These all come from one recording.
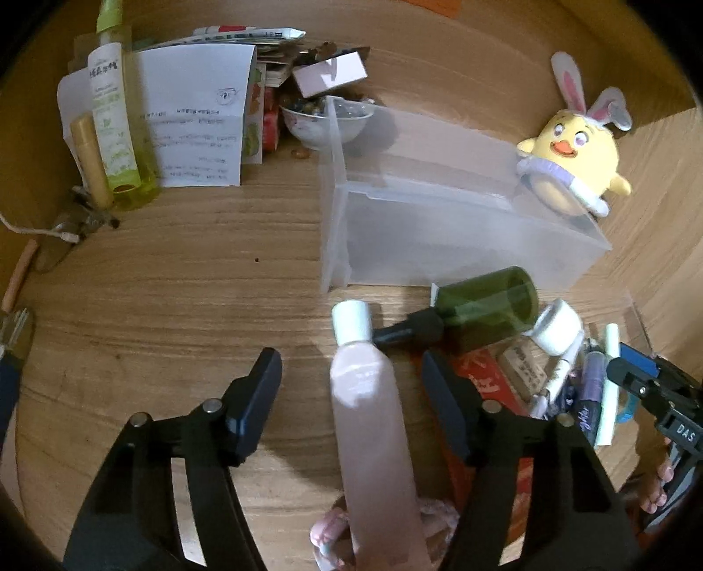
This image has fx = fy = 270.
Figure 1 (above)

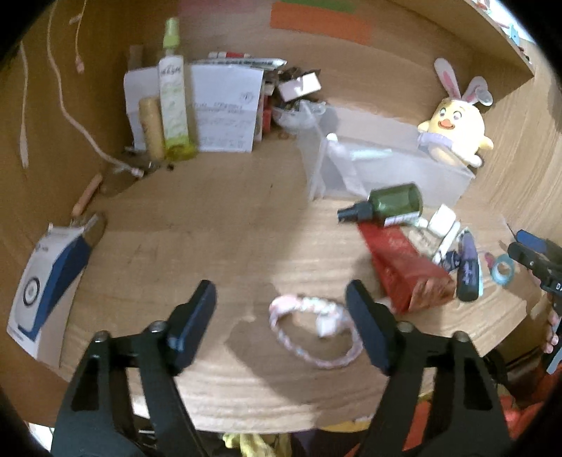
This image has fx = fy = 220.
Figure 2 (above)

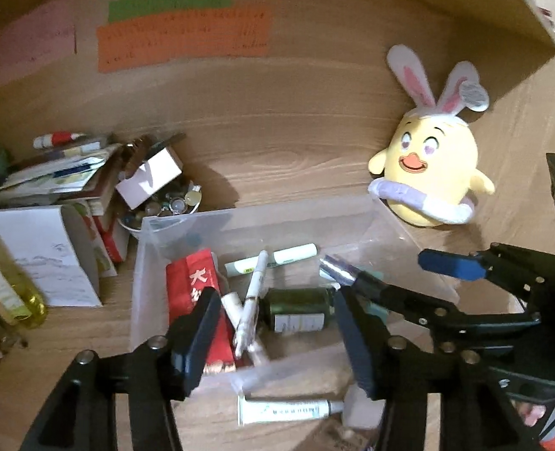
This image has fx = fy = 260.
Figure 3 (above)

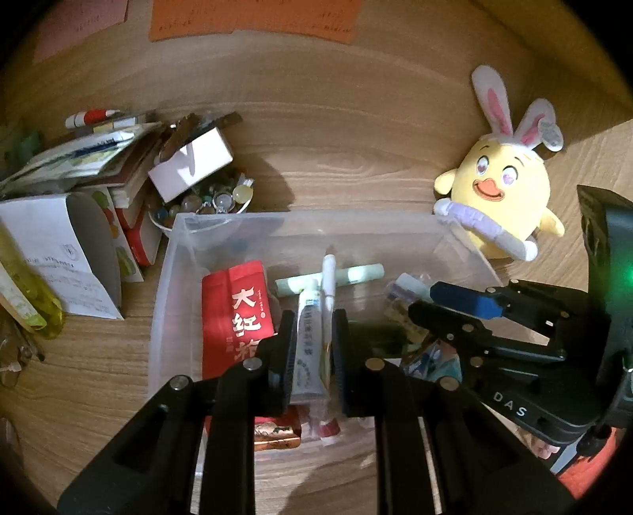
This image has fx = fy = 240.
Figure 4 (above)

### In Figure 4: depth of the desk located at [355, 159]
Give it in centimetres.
Along the camera's viewing axis, the desk located at [355, 159] is 29.4 cm out.

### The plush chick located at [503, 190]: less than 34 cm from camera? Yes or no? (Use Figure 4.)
yes

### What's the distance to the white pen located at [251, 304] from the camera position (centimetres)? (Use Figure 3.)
The distance between the camera and the white pen located at [251, 304] comes out to 20.1 cm.

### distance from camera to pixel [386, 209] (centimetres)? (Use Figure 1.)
The z-distance from the camera to pixel [386, 209] is 11.9 cm.

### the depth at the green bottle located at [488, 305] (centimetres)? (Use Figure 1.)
Looking through the camera, the green bottle located at [488, 305] is about 12.7 cm away.

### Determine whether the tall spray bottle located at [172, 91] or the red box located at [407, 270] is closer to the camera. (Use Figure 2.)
Between the tall spray bottle located at [172, 91] and the red box located at [407, 270], the one that comes first in depth is the red box.

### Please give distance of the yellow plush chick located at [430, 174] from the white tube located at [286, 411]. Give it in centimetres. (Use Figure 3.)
The direct distance between the yellow plush chick located at [430, 174] and the white tube located at [286, 411] works out to 32.1 cm.

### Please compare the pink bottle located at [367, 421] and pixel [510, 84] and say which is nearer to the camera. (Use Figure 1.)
Comparing the pink bottle located at [367, 421] and pixel [510, 84], the smaller distance from the camera belongs to the pink bottle located at [367, 421].

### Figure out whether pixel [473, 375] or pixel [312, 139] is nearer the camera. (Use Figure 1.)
For pixel [312, 139] versus pixel [473, 375], closer to the camera is pixel [473, 375].

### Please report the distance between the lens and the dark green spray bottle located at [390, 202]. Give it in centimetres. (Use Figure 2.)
The dark green spray bottle located at [390, 202] lies at roughly 19.8 cm from the camera.

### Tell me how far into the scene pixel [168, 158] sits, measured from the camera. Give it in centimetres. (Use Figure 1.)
From the lens, pixel [168, 158] is about 18.9 cm away.

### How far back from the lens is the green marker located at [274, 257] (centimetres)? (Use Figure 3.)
The green marker located at [274, 257] lies at roughly 28.4 cm from the camera.

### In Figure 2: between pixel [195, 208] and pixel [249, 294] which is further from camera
Between pixel [195, 208] and pixel [249, 294], the object deeper in the scene is pixel [195, 208].

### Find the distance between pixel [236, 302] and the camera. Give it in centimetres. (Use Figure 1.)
The distance between the camera and pixel [236, 302] comes out to 15.2 cm.

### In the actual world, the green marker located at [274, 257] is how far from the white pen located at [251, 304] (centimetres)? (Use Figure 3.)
The vector from the green marker located at [274, 257] to the white pen located at [251, 304] has a length of 8.9 cm.

